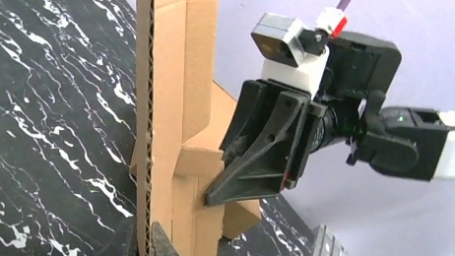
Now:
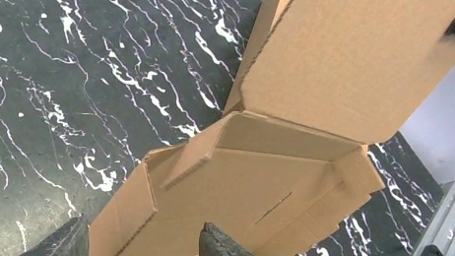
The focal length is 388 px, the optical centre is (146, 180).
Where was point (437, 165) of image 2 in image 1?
[306, 213]
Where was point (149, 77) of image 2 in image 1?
[56, 131]
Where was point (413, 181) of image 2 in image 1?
[292, 227]
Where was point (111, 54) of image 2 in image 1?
[16, 108]
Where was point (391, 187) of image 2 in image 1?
[277, 233]
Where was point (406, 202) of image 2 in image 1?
[290, 245]
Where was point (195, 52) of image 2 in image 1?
[98, 111]
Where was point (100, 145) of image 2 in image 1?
[10, 198]
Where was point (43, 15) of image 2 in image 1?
out of view
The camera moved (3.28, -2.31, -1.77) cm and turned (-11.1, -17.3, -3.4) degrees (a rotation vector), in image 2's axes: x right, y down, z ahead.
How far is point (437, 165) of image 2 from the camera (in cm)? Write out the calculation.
Same point in image 1: (306, 213)
Lens distortion: too large to triangulate
Depth ≈ 68.4 cm
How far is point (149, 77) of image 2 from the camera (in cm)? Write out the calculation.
Same point in image 1: (56, 131)
Lens distortion: small
With the camera's turn undone = (56, 131) rotated by (11.1, 17.3, 3.4) degrees = (179, 51)
Shift in x = 179 - 149 = 30 px
Pixels from centre = 179 - 146 = 33 px
Depth = (focal length * move right - pixels from centre * move ahead) / shift = (388 * 3.28 - 33 * (-1.77)) / 30 = (1272.64 - (-58.41)) / 30 = 1331.05 / 30 = 44.4 cm
